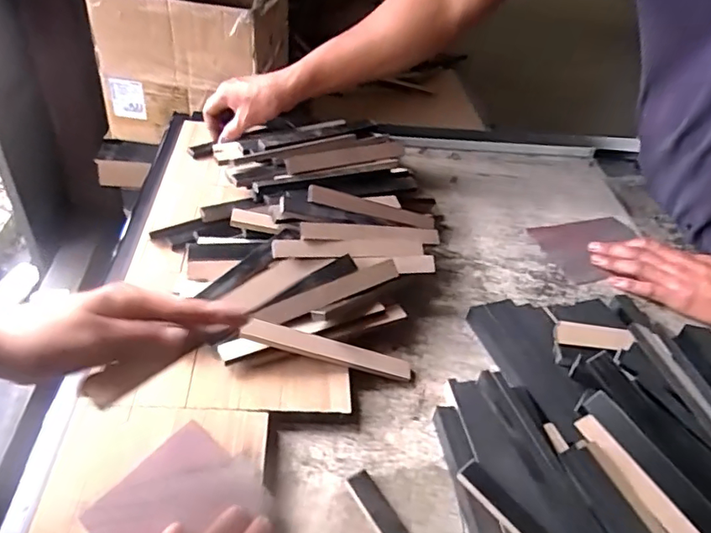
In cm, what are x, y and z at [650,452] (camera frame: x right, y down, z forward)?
(23.6, 15.0, 44.0)

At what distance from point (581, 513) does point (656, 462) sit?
0.071 m

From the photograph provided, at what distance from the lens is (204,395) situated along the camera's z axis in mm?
487

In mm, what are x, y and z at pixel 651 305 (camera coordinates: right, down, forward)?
(365, 48, 680)

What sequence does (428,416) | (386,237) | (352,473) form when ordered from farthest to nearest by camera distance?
(386,237)
(428,416)
(352,473)

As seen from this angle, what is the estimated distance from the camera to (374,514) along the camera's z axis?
0.439 meters

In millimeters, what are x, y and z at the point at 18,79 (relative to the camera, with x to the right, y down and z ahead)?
(-926, -513, 1445)

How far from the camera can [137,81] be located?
1188mm

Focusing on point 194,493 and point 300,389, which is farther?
point 300,389

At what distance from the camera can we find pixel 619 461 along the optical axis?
440mm

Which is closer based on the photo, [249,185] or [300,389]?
[300,389]

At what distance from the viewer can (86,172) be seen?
5.162ft

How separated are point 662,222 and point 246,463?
718mm

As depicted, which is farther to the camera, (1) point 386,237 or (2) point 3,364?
(1) point 386,237

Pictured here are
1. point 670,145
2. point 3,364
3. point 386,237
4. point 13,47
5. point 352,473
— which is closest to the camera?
point 3,364

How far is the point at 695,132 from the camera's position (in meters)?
0.674

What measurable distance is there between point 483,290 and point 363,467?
0.287 meters

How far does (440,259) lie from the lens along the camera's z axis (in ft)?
2.303

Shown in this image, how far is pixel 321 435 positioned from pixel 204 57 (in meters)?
0.928

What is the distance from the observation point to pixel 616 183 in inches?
35.96

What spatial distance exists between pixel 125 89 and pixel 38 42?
44.9 centimetres

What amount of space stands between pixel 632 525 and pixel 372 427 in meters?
0.219

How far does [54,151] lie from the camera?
154.2 cm
